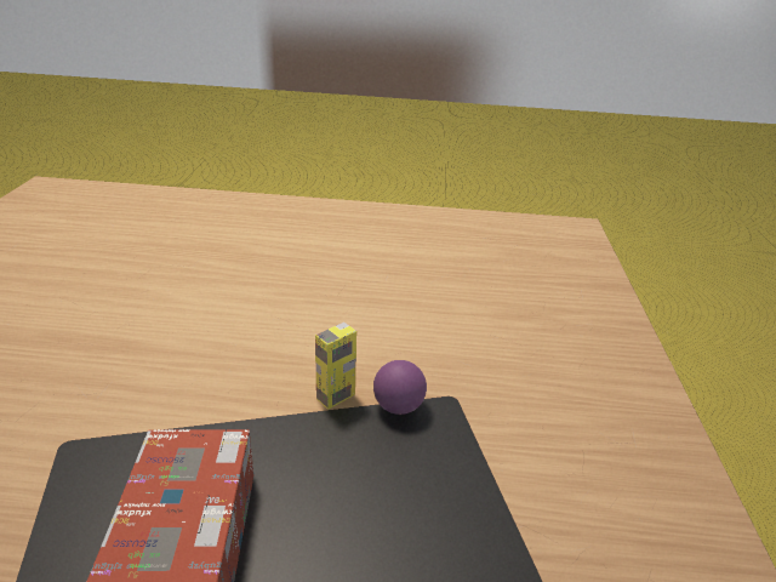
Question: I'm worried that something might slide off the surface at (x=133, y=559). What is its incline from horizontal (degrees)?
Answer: 0

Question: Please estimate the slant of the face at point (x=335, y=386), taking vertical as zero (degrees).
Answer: 0

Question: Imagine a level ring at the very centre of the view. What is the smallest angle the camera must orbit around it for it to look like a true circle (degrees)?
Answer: 58

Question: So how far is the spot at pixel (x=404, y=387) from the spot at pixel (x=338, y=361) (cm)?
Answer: 7.2

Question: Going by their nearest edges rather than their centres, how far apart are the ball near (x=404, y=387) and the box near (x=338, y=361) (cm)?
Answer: 2.2

